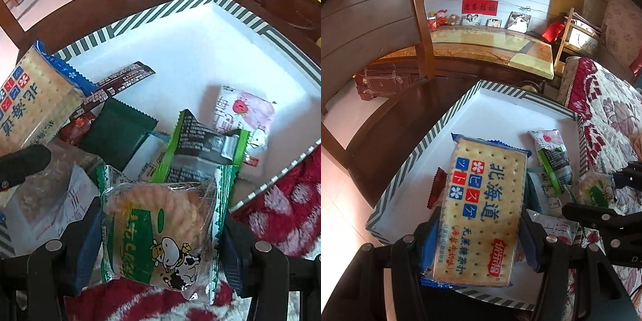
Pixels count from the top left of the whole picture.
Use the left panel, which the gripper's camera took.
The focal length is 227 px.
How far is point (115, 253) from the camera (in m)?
0.098
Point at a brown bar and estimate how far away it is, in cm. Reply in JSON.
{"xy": [119, 85], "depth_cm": 20.4}
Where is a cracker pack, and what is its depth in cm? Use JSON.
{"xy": [28, 107], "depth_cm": 12.3}
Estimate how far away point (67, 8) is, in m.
0.329
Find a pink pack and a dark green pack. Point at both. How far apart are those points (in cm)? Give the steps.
Pink pack: pixel (245, 115), depth ≈ 17.5 cm
Dark green pack: pixel (119, 130), depth ≈ 18.1 cm
Offset in the image plane ≈ 10.3 cm
Depth offset = 18.1 - 17.5 = 0.6 cm
Straight-line distance = √(offset in the image plane² + depth offset²) = √(10.3² + 0.6²) = 10.3 cm
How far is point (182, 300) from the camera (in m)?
0.156
